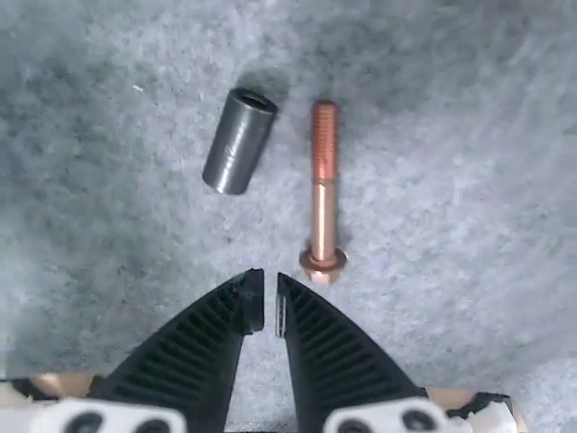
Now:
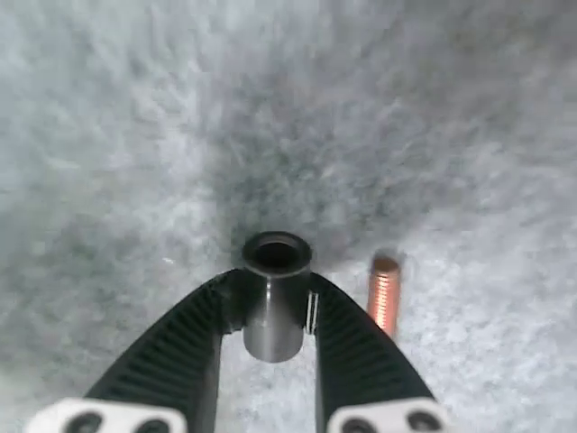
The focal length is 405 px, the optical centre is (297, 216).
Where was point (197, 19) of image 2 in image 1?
out of view
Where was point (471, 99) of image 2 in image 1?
out of view
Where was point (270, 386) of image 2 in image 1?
[230, 242]
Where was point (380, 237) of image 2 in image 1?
[319, 78]
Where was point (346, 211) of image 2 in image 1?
[289, 48]
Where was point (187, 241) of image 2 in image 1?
[154, 70]
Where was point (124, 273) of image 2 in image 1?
[100, 103]
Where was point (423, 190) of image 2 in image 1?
[353, 29]
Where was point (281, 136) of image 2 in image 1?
out of view
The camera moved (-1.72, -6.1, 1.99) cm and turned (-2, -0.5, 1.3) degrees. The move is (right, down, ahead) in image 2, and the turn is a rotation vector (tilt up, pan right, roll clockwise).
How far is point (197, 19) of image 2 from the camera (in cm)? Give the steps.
Match in image 1: out of view, so can't triangulate
Depth by eye ≈ 8.7 cm
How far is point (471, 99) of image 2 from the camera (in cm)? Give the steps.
Match in image 1: out of view, so can't triangulate
Depth by eye ≈ 10.2 cm
